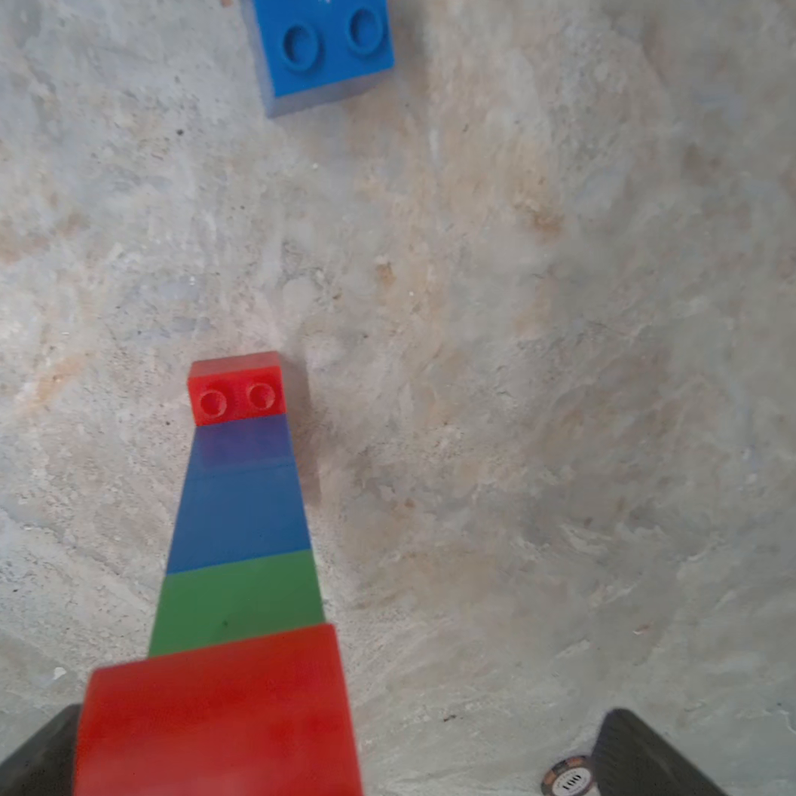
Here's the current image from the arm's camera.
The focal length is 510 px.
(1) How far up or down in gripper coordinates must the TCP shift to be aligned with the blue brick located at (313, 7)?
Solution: 119 mm up
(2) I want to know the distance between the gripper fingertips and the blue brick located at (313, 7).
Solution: about 149 mm
